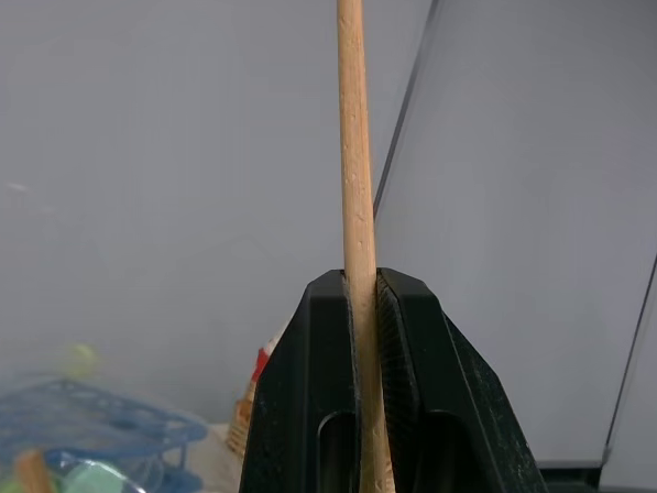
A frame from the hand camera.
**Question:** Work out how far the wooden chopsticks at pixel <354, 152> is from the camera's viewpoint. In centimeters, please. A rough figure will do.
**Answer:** 10

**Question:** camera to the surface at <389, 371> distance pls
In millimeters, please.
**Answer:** 74

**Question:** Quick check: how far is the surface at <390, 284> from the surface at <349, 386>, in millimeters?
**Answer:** 28

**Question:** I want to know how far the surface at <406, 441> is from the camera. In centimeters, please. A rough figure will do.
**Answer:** 6

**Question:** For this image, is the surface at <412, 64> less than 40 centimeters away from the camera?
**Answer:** No

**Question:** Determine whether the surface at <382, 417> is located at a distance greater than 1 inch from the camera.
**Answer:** Yes

